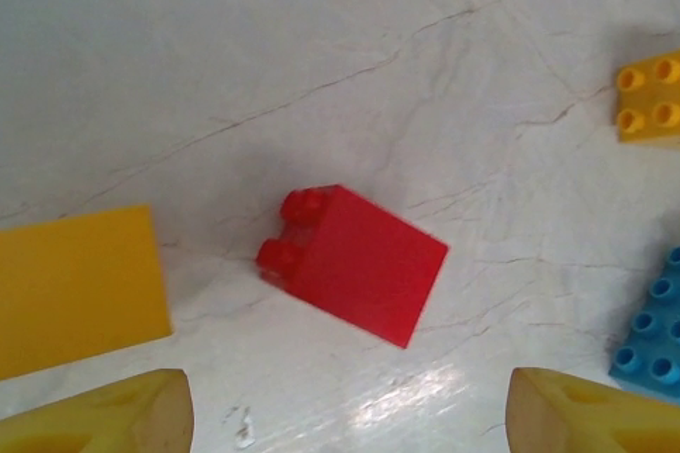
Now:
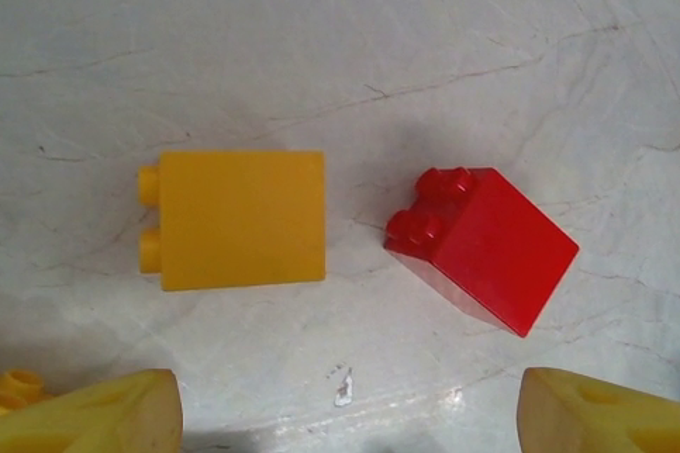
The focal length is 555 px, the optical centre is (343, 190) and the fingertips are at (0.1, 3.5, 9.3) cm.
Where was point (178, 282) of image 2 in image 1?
[6, 369]
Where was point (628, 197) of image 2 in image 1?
[514, 178]
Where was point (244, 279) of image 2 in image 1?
[80, 351]
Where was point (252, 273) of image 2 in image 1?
[88, 344]
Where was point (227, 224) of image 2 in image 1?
[50, 299]
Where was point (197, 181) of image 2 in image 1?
[7, 261]
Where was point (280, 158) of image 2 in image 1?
[99, 220]
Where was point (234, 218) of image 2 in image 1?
[57, 291]
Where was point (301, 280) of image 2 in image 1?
[150, 339]
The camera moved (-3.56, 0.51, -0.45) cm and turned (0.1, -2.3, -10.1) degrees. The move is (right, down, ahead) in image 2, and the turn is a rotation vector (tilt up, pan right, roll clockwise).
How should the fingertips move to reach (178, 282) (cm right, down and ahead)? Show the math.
In image 1: (6, 369)
Lens distortion: small
Without the rotation = (6, 369) rotated by (-0.1, 2.3, 10.1) degrees = (10, 307)
Shift in x = 10 − 178 = -168 px
Pixels from centre = 10 − 343 = -333 px
Depth = (focal length × move right − pixels from centre × move ahead) / shift = (555 × (-3.56) − (-333) × (-0.45)) / (-168) = (-1975.8 − 149.85) / (-168) = -2125.65 / (-168) = 12.7 cm
Right of the camera = (x − centre x) × depth / focal length = (178 − 343) × 12.7 / 555 = -3.8 cm
Down from the camera = (y − centre y) × depth / focal length = (282 − 190) × 12.7 / 555 = 2.1 cm
From the fingertips = (right, down, depth) − fingertips = (-3.8, 2.1, 12.7) − (0.1, 3.5, 9.3) = (-3.9, -1.4, 3.4) cm
Between the fingers? no
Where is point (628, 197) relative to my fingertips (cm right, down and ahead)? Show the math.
In image 1: (514, 178)
Lens distortion: small
Without the rotation = (514, 178) rotated by (-0.1, 2.3, 10.1) degrees = (538, 211)
Shift in x = 538 − 628 = -90 px
Pixels from centre = 538 − 343 = 195 px
Depth = (focal length × move right − pixels from centre × move ahead) / shift = (555 × (-3.56) − 195 × (-0.45)) / (-90) = (-1975.8 − (-87.75)) / (-90) = -1888.05 / (-90) = 21.0 cm
Right of the camera = (x − centre x) × depth / focal length = (628 − 343) × 21.0 / 555 = 10.8 cm
Down from the camera = (y − centre y) × depth / focal length = (197 − 190) × 21.0 / 555 = 0.3 cm
From the fingertips = (right, down, depth) − fingertips = (10.8, 0.3, 21.0) − (0.1, 3.5, 9.3) = (10.7, -3.2, 11.7) cm
Between the fingers? no
